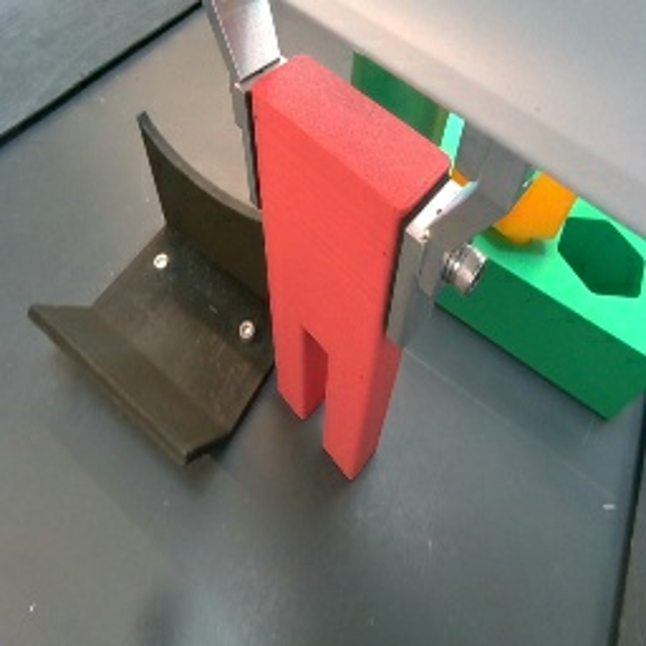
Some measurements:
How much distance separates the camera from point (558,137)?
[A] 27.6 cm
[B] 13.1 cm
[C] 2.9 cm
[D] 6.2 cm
[D]
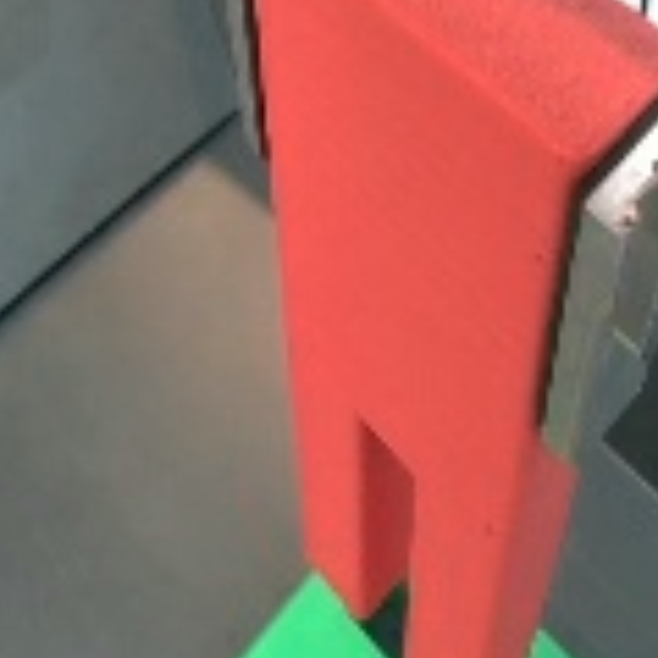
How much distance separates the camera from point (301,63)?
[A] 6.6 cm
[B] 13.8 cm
[B]
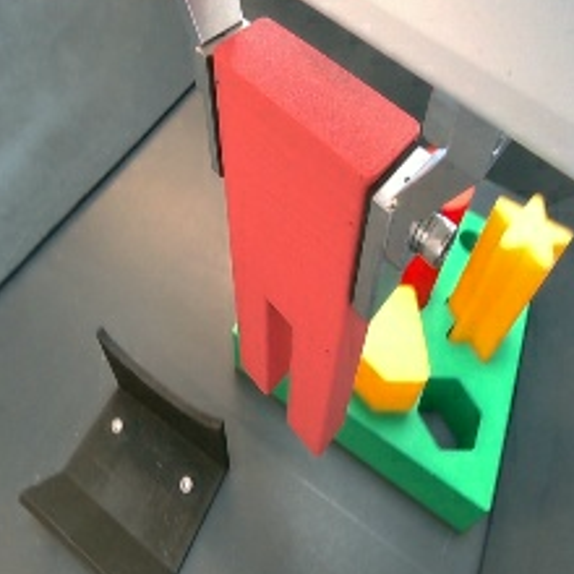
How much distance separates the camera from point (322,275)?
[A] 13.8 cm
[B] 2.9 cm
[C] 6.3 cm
[A]
